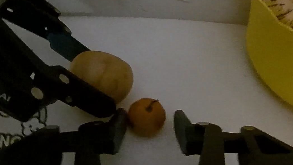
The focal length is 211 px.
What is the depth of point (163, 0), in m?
0.255
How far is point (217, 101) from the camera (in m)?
0.196
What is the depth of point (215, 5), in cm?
27.3
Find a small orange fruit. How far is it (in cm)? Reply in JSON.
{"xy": [147, 117], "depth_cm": 15.0}
